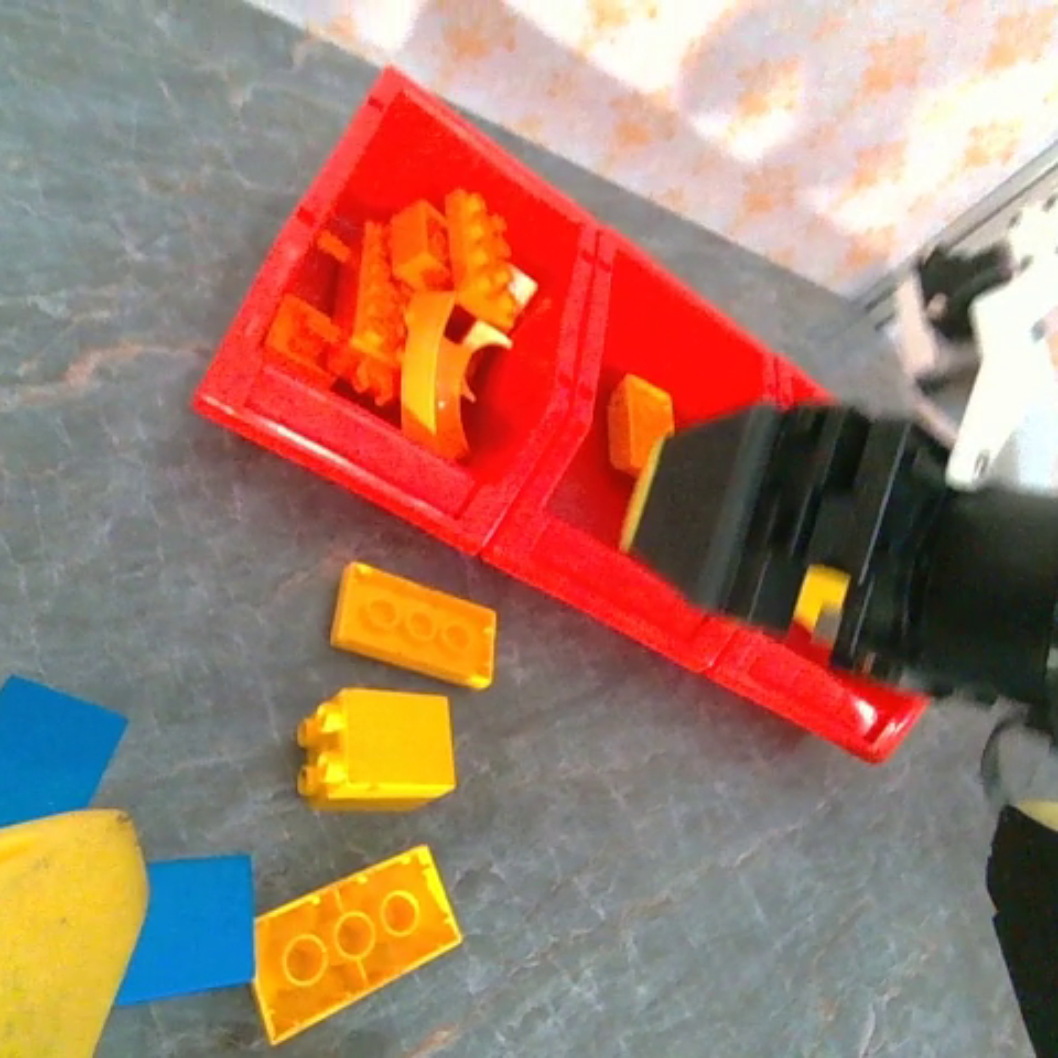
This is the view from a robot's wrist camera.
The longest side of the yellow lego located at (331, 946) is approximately 6.2 cm.
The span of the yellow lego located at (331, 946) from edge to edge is 3.2 cm.
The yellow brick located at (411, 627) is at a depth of 32.7 cm.
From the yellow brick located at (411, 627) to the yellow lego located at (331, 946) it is 11.5 cm.
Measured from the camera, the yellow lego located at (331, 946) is 24.8 cm away.
